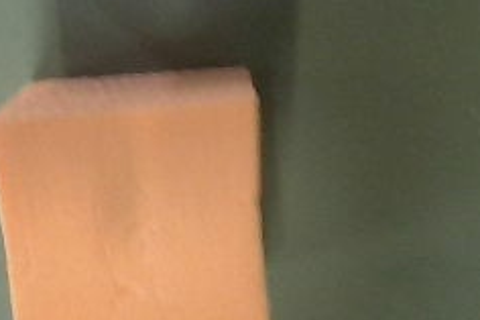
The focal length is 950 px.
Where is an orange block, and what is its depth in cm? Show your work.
Position in the image: (125, 176)
Opposite edges: (3, 231), (259, 214)
Apparent size = √((259 − 3)² + (231 − 214)²) = 257 px
True size ≈ 5.8 cm
Depth = focal length × true size / apparent size = 950 × 5.8 / 257 = 21.4 cm
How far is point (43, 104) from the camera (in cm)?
22.4
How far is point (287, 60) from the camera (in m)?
0.263
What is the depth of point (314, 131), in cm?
26.8
